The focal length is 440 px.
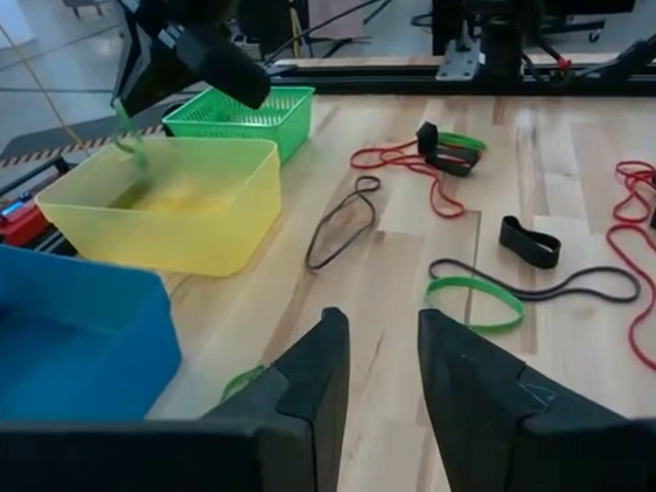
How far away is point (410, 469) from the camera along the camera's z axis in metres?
0.228

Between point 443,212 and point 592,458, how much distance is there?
0.371m

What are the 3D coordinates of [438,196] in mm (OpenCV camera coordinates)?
(106, -48, 422)

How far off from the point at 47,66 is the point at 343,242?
5.041 metres

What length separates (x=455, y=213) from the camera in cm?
39.5

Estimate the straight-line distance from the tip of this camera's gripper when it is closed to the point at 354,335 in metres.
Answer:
0.199

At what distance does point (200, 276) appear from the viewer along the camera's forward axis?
372mm

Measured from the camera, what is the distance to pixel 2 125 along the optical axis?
3266 millimetres

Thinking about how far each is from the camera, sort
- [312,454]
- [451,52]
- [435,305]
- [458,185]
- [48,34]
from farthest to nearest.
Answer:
1. [48,34]
2. [451,52]
3. [458,185]
4. [435,305]
5. [312,454]

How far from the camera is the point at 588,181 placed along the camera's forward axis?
0.410 m

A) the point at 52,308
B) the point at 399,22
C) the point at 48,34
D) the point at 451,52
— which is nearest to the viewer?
the point at 52,308

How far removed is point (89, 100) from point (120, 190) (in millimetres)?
3597

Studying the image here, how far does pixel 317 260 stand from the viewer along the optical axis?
1.218 feet

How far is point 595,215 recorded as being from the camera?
1.216 feet

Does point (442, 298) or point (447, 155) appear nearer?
point (442, 298)

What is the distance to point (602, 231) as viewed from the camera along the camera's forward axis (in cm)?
35.2

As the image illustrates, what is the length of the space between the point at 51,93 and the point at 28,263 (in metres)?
4.148

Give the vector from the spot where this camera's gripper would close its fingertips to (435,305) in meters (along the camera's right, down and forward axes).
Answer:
(0.063, 0.023, 0.206)

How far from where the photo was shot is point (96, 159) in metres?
0.432

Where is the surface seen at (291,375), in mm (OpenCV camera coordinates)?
(-6, 21, 71)

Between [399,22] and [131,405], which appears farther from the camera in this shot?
[399,22]

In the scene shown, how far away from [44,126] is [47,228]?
2.126 m

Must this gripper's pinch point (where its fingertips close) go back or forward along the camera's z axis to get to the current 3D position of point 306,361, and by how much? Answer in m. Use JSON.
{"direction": "back", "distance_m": 0.033}

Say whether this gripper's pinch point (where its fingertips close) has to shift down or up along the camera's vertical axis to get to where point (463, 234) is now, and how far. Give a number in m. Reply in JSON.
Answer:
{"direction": "up", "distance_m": 0.030}

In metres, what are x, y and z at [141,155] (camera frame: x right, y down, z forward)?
(-0.193, -0.094, 0.466)

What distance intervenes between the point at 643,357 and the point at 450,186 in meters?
0.227

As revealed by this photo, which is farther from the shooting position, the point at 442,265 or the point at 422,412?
the point at 442,265
